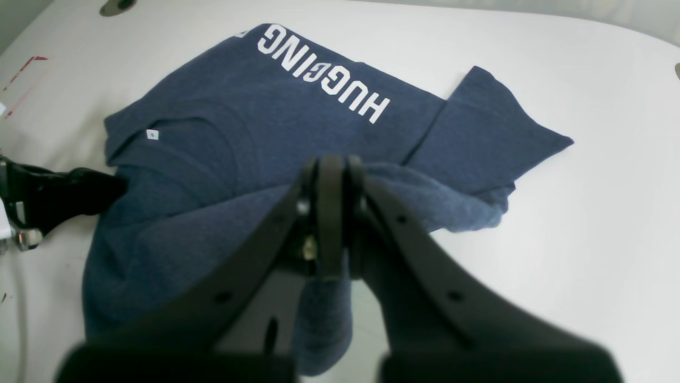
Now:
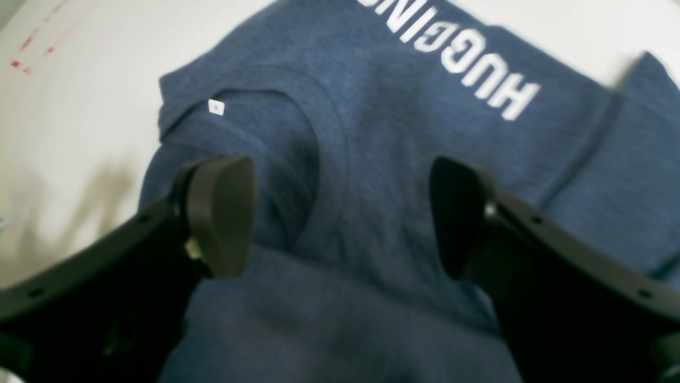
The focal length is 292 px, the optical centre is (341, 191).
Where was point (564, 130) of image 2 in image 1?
[408, 126]
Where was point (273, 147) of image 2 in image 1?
[198, 158]
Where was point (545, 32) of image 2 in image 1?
[404, 64]
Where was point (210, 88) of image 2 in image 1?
[146, 121]
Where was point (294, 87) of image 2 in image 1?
[212, 114]
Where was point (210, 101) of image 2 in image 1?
[147, 130]
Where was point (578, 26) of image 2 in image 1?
[427, 58]
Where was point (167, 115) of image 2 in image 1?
[112, 144]
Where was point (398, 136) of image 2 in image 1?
[294, 142]
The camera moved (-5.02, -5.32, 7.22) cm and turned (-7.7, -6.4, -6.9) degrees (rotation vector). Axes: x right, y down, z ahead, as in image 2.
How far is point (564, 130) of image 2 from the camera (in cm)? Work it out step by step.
In image 1: (408, 126)
Lens distortion: small
Without the rotation = (408, 126) rotated by (7.7, 6.4, 6.9) degrees = (457, 92)
Shift in x = 457 − 564 = -107 px
Pixels from centre = 457 − 341 = 116 px
Depth = (focal length × move right − pixels from centre × move ahead) ÷ shift = (292 × (-5.02) − 116 × 7.22) ÷ (-107) = (-1465.84 − 837.52) ÷ (-107) = -2303.36 ÷ (-107) = 21.5 cm
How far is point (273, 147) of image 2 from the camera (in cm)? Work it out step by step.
In image 1: (198, 158)
Lens distortion: small
Without the rotation = (198, 158) rotated by (7.7, 6.4, 6.9) degrees = (240, 105)
Shift in y = 105 − 147 = -42 px
Pixels from centre = 105 − 191 = -86 px
Depth = (focal length × move down − pixels from centre × move ahead) ÷ shift = (292 × (-5.32) − (-86) × 7.22) ÷ (-42) = (-1553.44 − (-620.92)) ÷ (-42) = -932.52 ÷ (-42) = 22.2 cm
